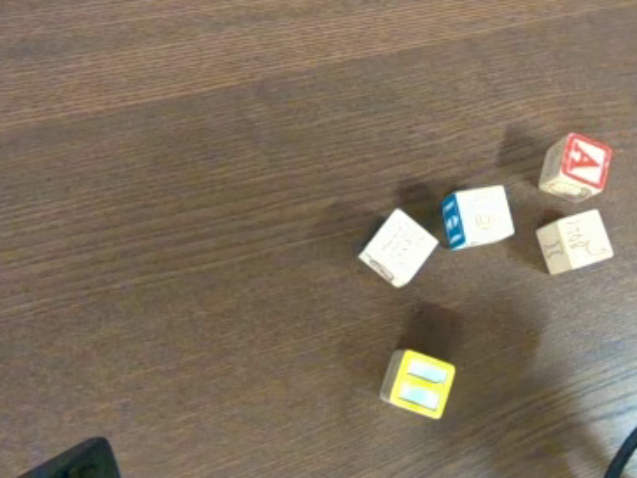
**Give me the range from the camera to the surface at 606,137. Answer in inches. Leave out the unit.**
14.7

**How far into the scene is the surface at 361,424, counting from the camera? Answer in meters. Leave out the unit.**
0.321

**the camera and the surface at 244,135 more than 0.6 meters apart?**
No.

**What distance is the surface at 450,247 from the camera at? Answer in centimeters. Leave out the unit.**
34.1

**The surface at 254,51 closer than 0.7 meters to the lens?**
Yes.

